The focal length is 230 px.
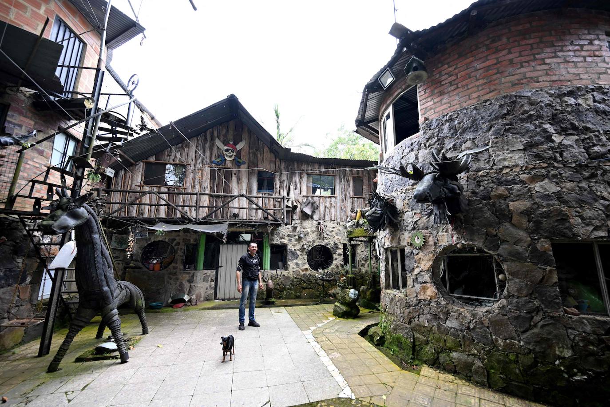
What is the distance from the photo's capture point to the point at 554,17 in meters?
4.00

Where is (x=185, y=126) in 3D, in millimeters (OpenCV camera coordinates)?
(-4765, -3061, 9266)

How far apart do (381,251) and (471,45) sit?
462 cm

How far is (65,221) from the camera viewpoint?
347 cm

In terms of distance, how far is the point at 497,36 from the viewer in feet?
13.8

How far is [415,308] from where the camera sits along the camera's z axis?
4.38 m

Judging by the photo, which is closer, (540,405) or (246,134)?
(540,405)

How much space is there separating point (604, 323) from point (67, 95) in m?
11.7

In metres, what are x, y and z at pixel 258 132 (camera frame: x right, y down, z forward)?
(-2.06, -3.11, 10.18)

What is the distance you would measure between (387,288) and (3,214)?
858cm

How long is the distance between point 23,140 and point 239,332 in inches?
227

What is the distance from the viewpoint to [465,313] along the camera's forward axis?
12.2ft

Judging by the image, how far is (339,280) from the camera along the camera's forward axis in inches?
376

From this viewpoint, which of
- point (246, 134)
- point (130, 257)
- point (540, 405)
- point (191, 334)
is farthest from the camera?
point (246, 134)

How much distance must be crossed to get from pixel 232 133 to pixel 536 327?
10.7 meters

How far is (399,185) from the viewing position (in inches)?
205

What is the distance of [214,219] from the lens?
331 inches

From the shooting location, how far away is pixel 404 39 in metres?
4.59

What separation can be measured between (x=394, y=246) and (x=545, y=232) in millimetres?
2429

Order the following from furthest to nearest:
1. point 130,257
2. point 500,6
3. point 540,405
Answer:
1. point 130,257
2. point 500,6
3. point 540,405

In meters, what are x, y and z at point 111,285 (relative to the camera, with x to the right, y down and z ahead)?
(-3.41, 1.43, 4.08)

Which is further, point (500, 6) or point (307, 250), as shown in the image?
point (307, 250)
